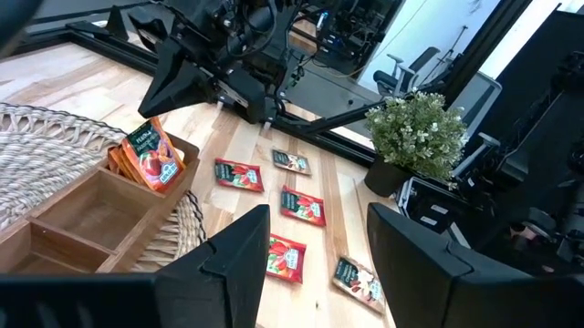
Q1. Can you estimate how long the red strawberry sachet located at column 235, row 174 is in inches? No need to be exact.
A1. Approx. 3 inches

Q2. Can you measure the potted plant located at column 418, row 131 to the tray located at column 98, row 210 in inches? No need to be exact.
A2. Approx. 19 inches

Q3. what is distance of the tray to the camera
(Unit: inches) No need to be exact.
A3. Approx. 12 inches

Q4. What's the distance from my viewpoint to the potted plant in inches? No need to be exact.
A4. Approx. 20 inches

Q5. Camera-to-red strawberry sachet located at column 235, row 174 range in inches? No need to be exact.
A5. Approx. 18 inches

